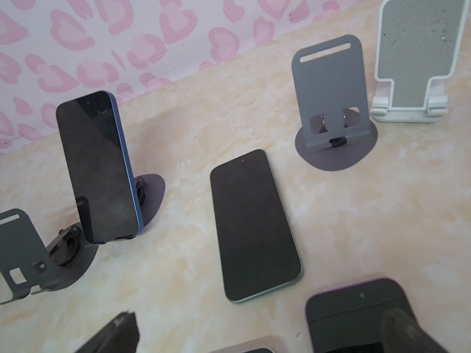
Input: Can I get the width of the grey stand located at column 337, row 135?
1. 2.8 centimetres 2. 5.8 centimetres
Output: 2
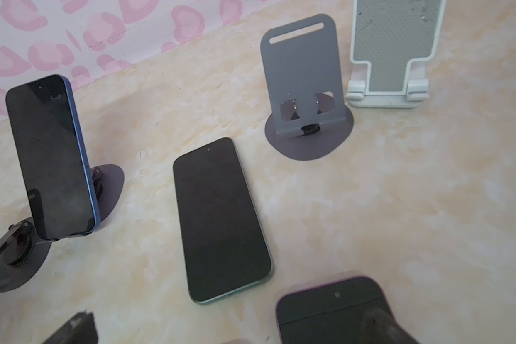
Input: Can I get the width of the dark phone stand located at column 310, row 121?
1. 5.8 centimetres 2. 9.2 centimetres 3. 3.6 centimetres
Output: 1
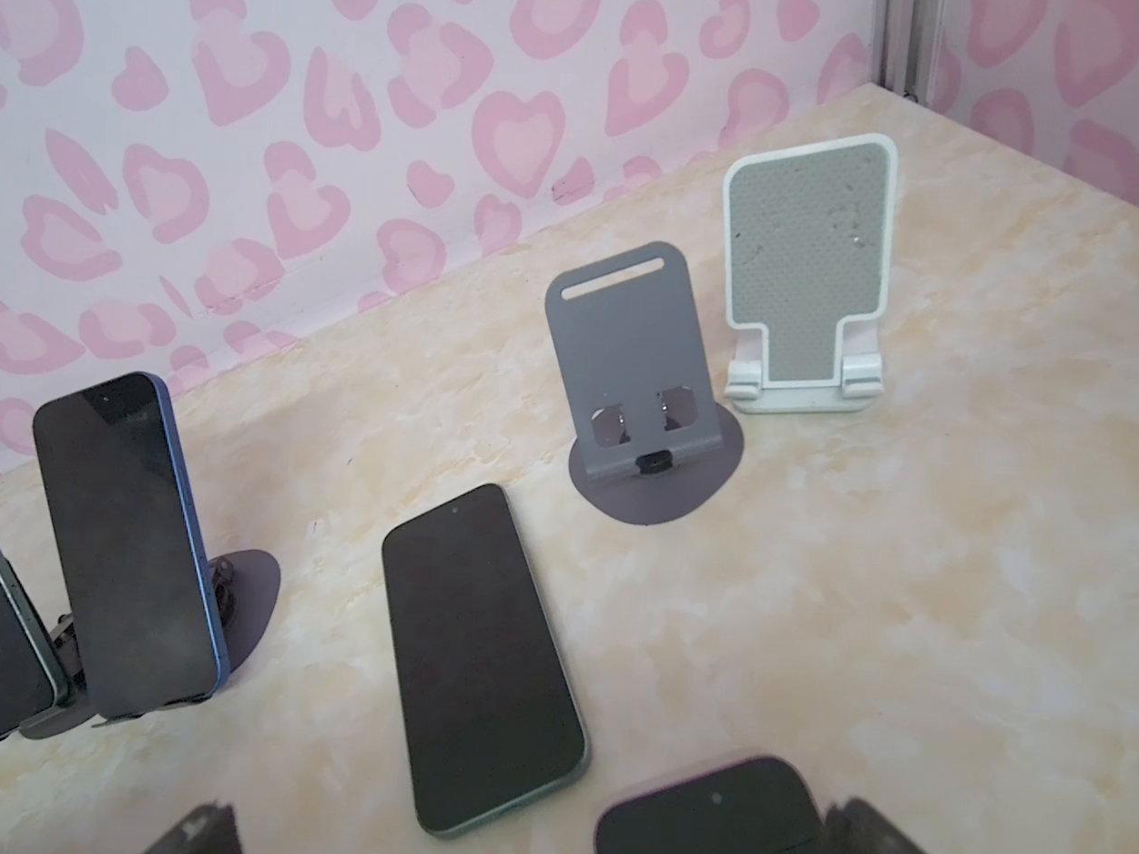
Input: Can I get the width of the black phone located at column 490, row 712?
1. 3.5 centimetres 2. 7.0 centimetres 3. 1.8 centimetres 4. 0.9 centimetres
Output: 2
